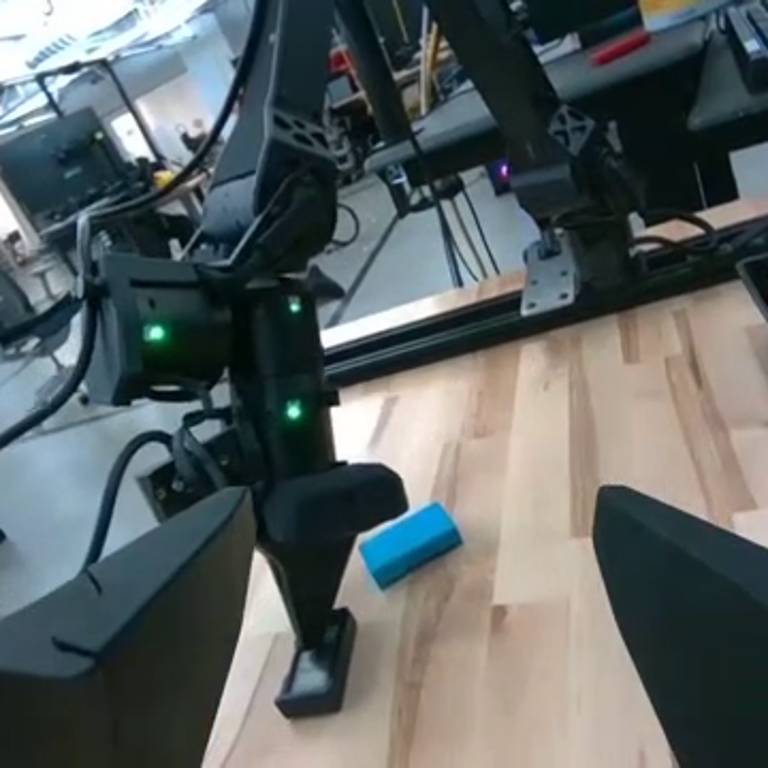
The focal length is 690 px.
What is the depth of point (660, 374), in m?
0.505
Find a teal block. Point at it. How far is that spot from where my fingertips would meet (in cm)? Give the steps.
Where the fingertips would meet: at (428, 511), depth ≈ 11.0 cm
Teal block: at (408, 542), depth ≈ 44.0 cm
Ahead = object depth − fingertip depth = 44.0 − 11.0 = 33.0 cm
Right of the fingertips ≈ 1.8 cm
Down from the fingertips ≈ 7.8 cm
Total distance = √(ahead² + right² + down²) = √(33.0² + 1.8² + 7.8²) = 34.0 cm
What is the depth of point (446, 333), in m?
0.685
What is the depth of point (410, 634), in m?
0.394
